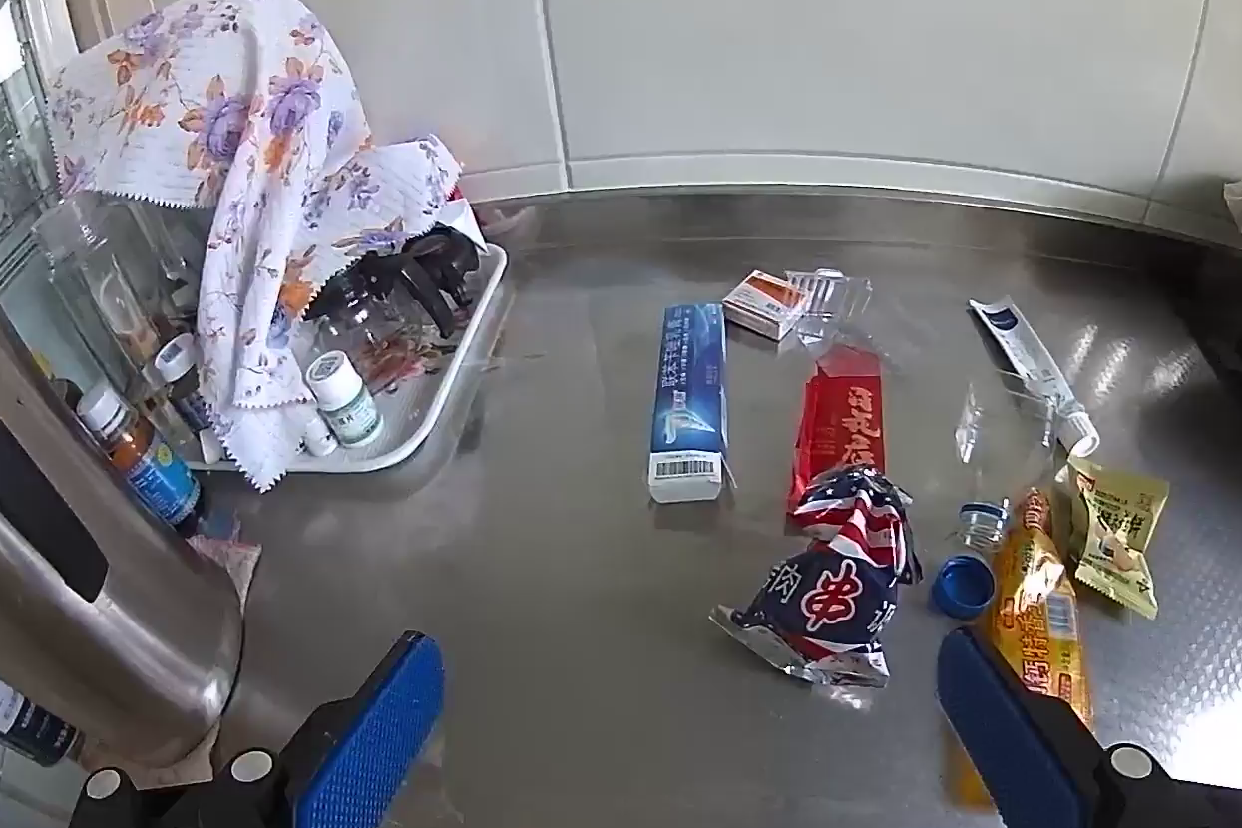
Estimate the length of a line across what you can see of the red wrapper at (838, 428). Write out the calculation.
Actual size ≈ 4.9 cm
Edges: (800, 424), (882, 433)
Size in pixels = sqrt((882 - 800)^2 + (433 - 424)^2) = 82 px
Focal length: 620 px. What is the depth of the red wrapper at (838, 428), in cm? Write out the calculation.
Depth = focal length * actual size / size in pixels = 620 * 4.9 / 82 = 37.0 cm
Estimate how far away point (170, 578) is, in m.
0.240
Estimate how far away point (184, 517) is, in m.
0.331
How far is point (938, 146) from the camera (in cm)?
44.2
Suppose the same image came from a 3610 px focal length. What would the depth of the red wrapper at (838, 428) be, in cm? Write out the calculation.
Depth = focal length * actual size / size in pixels = 3610 * 4.9 / 82 = 215.7 cm
